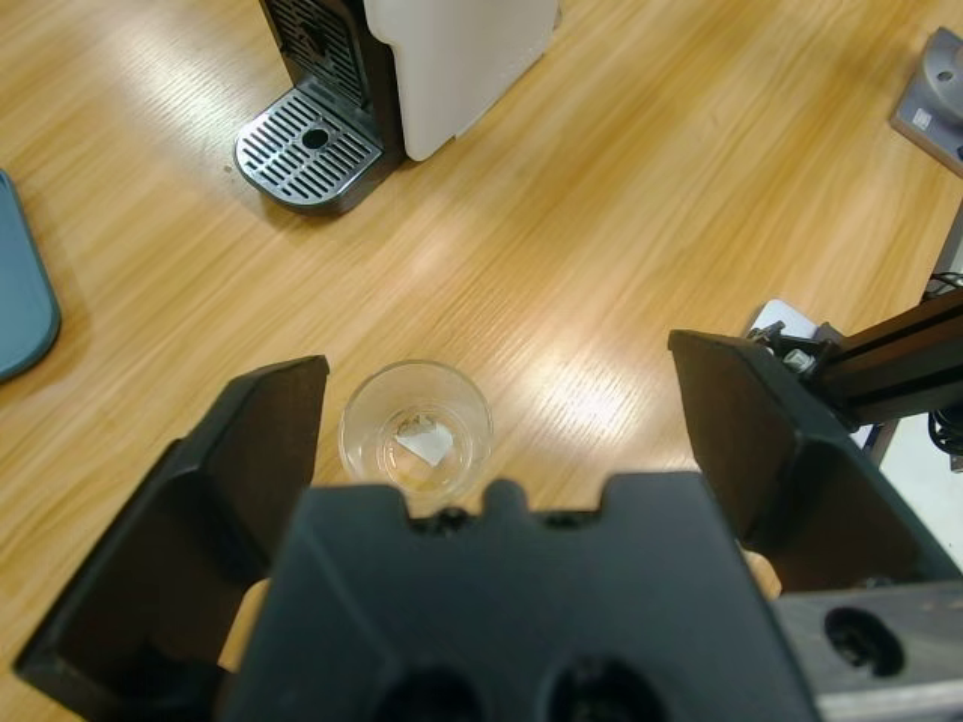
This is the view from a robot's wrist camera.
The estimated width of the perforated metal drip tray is 8 cm.
